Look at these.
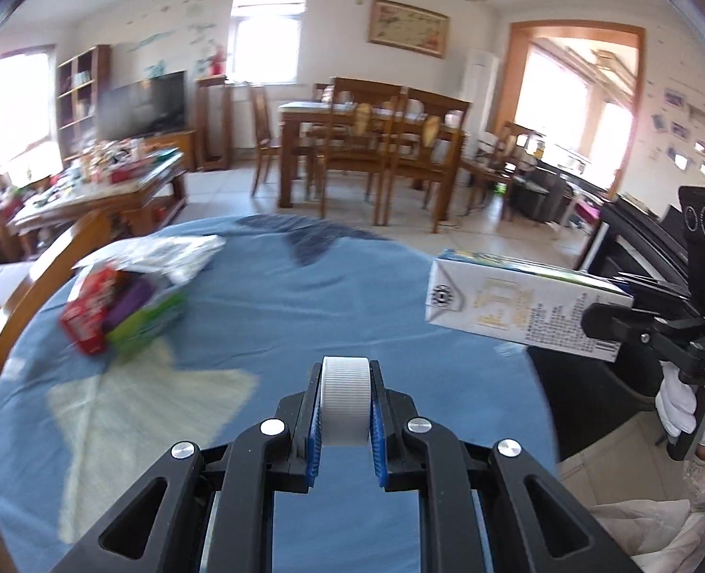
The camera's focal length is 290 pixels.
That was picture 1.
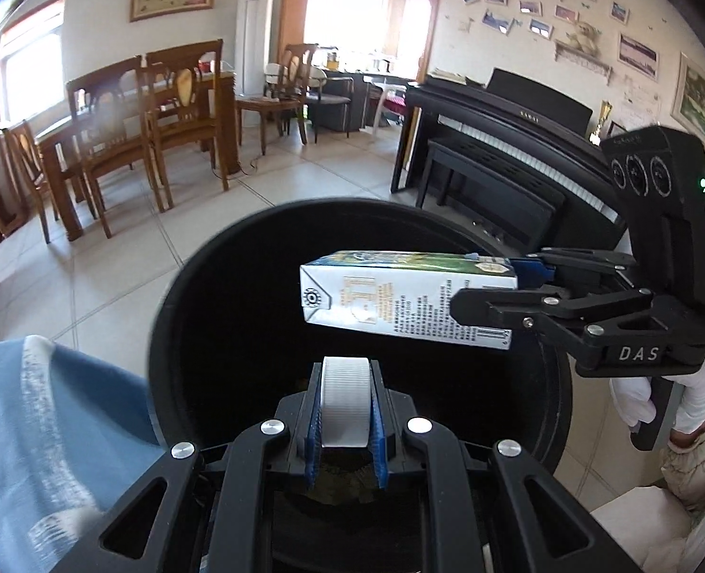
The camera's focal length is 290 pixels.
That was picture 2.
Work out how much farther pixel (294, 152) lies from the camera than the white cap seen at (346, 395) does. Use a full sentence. In this image, pixel (294, 152) is behind the white cap seen at (346, 395) by roughly 220.9 cm.
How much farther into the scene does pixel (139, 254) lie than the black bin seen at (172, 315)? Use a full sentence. Taking the black bin seen at (172, 315) as the reference, pixel (139, 254) is farther away by 108.5 cm.
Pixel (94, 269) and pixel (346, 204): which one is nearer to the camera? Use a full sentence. Checking pixel (94, 269) against pixel (346, 204), the one with less depth is pixel (346, 204).
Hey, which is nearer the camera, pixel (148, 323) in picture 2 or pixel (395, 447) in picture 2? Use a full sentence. Comparing pixel (148, 323) in picture 2 with pixel (395, 447) in picture 2, the nearer to the camera is pixel (395, 447) in picture 2.
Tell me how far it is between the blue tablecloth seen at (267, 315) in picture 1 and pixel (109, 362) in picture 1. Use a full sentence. Going straight from the blue tablecloth seen at (267, 315) in picture 1 to pixel (109, 362) in picture 1 covers 15.3 cm.
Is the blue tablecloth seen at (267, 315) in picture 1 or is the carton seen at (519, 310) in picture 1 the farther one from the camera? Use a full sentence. Between the blue tablecloth seen at (267, 315) in picture 1 and the carton seen at (519, 310) in picture 1, the object deeper in the scene is the blue tablecloth.
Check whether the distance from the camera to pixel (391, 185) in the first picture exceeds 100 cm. Yes.
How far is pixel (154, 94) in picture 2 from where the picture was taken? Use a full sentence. Pixel (154, 94) in picture 2 lies at roughly 105.7 cm from the camera.
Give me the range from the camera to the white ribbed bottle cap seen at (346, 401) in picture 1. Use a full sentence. The camera is separated from the white ribbed bottle cap seen at (346, 401) in picture 1 by 9.6 cm.
